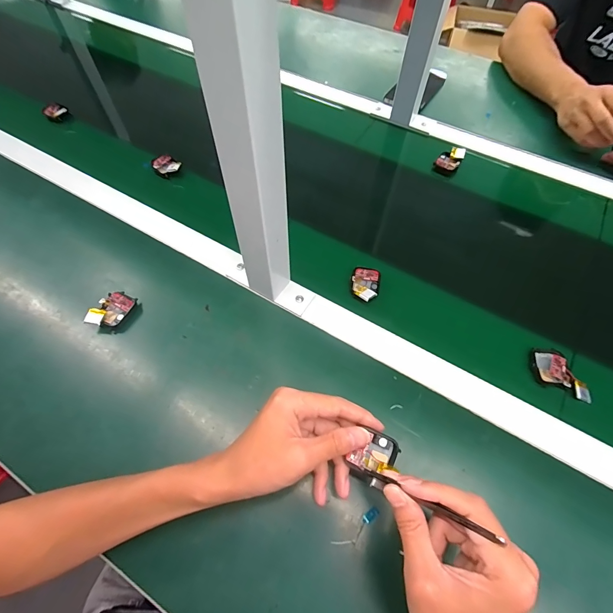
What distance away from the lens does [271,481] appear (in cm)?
26.9

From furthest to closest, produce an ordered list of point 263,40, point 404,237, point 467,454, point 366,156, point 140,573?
point 404,237
point 366,156
point 467,454
point 140,573
point 263,40

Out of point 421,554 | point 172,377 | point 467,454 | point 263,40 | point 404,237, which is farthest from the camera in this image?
point 404,237

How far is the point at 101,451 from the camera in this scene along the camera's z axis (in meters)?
0.350

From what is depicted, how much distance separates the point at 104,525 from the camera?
0.907ft

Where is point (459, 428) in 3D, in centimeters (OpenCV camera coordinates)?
(16.2, 12.9, 36.3)

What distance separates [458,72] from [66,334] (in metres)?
0.873

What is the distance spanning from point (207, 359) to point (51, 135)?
0.555 metres

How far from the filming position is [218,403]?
37.8 centimetres

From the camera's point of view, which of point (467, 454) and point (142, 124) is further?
point (142, 124)

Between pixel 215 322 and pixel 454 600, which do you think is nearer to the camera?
pixel 454 600

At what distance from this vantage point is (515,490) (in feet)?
1.096

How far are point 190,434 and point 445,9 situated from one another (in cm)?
65.2

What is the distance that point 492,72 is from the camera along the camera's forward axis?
754 millimetres

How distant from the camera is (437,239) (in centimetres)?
89.7

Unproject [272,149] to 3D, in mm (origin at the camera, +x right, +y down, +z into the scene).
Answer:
(-27, -125, 275)

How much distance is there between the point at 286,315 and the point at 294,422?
0.542 ft

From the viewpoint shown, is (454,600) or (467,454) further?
(467,454)

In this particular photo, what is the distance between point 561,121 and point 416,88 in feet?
0.857

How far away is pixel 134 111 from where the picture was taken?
1.478 m

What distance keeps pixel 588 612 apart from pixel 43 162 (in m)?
0.898

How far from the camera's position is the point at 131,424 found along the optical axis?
1.191ft

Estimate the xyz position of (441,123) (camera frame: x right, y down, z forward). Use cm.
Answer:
(25.1, -33.8, 63.4)
